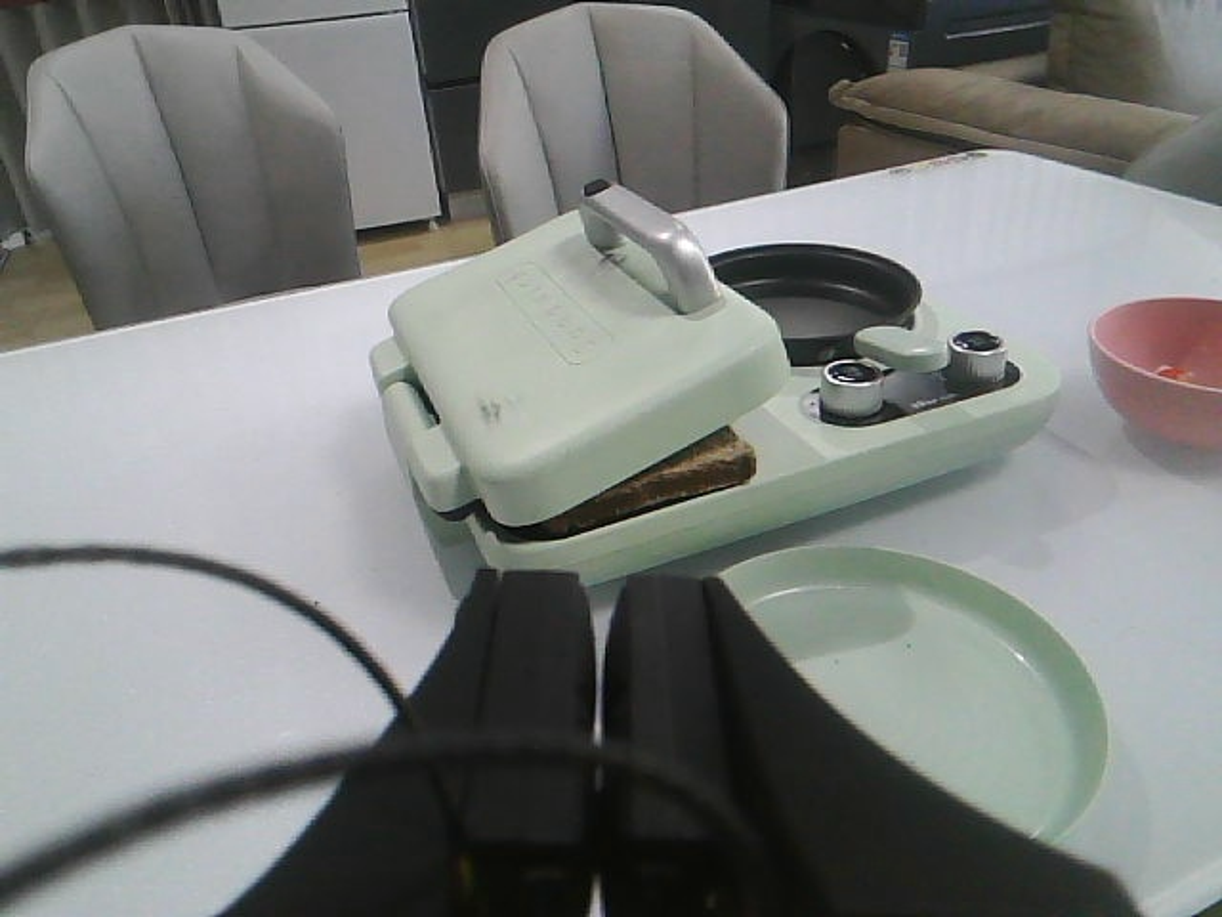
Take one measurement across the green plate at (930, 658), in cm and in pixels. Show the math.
True size ~ 16.7 cm
Edges: (776, 552), (1100, 775)
Apparent size = sqrt((1100 - 776)**2 + (775 - 552)**2) = 393 px
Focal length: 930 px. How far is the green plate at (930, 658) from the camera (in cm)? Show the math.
Distance from the camera = focal length * true size / apparent size = 930 * 16.7 / 393 = 39.5 cm
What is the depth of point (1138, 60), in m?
1.730
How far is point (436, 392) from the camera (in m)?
0.494
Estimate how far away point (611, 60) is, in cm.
142.8
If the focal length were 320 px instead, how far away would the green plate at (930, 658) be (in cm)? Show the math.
Distance from the camera = focal length * true size / apparent size = 320 * 16.7 / 393 = 13.6 cm
